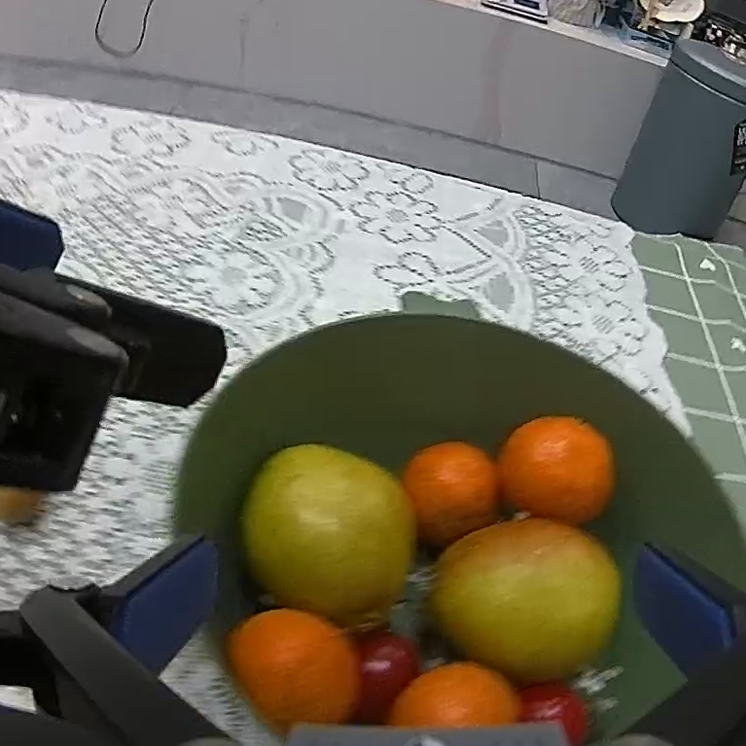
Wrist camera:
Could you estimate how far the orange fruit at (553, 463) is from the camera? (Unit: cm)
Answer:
Roughly 27.2 cm from the viewpoint.
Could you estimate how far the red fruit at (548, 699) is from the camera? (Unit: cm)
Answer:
Roughly 23.9 cm from the viewpoint.
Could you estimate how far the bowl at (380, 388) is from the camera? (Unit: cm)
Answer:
Roughly 29.4 cm from the viewpoint.
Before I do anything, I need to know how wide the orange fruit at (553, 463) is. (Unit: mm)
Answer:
Somewhere near 46 mm.
